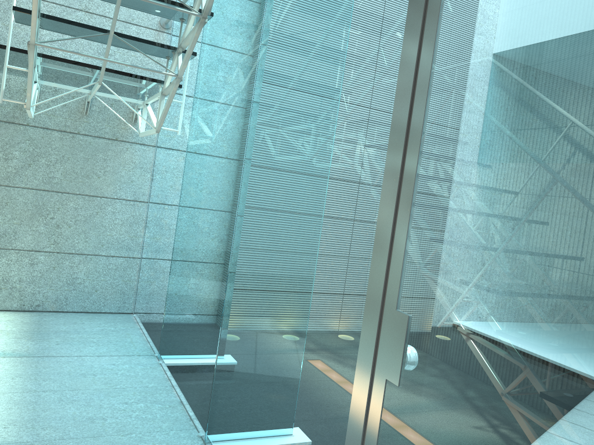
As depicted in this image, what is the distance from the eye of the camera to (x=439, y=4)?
1040 millimetres

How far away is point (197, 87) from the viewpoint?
277 centimetres

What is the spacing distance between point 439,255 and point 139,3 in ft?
6.62

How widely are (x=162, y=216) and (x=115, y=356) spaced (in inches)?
33.6

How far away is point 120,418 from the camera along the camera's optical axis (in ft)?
6.94

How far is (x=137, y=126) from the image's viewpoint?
11.8 ft

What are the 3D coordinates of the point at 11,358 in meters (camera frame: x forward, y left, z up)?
(2.57, 1.42, -0.77)

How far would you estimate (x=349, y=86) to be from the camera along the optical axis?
133 cm

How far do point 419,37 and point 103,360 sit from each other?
7.86 feet

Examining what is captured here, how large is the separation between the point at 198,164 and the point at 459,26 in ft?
5.85

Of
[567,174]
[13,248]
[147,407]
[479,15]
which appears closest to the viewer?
[567,174]

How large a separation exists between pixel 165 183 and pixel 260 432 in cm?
200

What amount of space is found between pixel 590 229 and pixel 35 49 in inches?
89.2

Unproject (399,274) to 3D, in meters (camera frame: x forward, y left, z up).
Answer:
(1.05, -0.21, -0.14)

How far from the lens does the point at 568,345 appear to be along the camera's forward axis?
71cm

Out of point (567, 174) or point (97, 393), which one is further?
point (97, 393)

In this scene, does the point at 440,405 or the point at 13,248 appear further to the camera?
the point at 13,248

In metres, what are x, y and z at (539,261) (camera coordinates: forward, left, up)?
(0.77, -0.36, -0.08)

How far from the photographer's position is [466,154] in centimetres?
92

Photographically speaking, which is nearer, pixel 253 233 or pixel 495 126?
pixel 495 126

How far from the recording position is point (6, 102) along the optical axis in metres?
3.25

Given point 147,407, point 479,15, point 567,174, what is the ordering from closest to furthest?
point 567,174 < point 479,15 < point 147,407

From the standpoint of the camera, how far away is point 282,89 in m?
1.73
